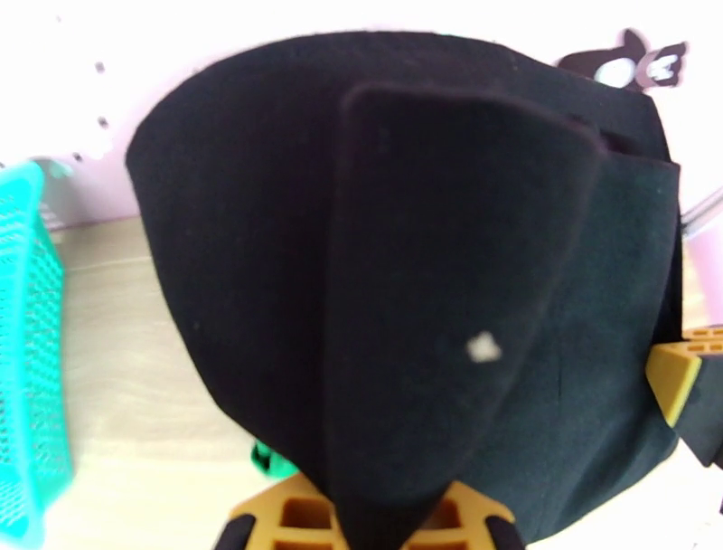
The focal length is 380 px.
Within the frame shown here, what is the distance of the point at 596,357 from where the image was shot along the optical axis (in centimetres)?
14.7

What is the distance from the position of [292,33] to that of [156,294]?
0.699 ft

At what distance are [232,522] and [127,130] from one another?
24.2 centimetres

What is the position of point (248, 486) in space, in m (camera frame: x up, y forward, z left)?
(-0.144, 0.230, 0.083)

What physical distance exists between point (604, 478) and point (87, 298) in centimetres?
39.2

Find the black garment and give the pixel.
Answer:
(407,272)

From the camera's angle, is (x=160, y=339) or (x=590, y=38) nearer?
(x=590, y=38)

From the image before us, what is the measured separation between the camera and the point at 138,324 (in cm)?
25.4

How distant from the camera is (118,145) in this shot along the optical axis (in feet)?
0.672

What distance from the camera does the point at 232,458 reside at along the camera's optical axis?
9.25 inches

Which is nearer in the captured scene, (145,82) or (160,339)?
(145,82)

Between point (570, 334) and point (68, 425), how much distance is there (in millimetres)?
346

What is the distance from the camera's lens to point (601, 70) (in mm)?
198

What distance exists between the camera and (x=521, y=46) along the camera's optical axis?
0.186 metres

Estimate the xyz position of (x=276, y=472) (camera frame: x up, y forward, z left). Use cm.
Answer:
(-11.8, 20.9, 5.6)

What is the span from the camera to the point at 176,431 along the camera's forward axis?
233 mm

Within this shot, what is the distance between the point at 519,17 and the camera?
164mm

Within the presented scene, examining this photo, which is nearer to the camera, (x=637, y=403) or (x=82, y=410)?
(x=637, y=403)
